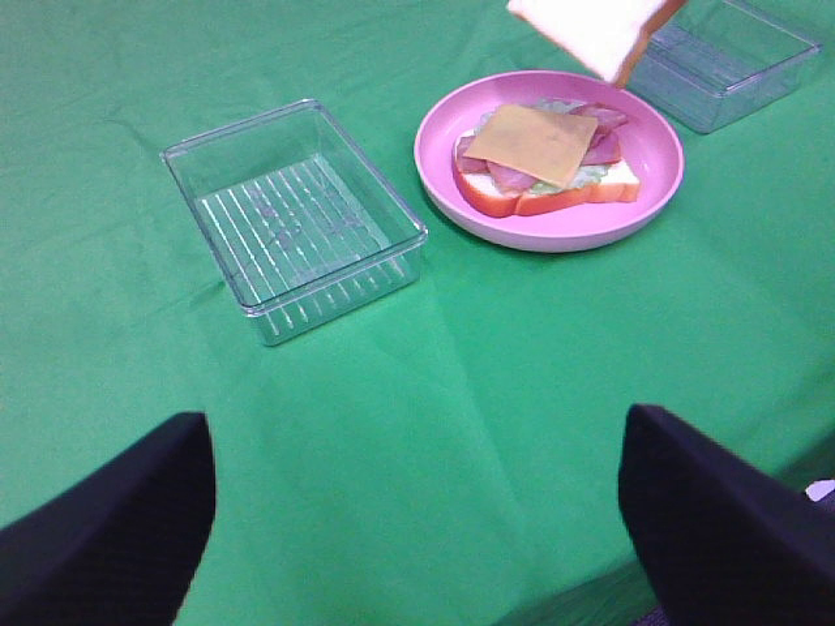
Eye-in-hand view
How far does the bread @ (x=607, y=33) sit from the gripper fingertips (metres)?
0.374 metres.

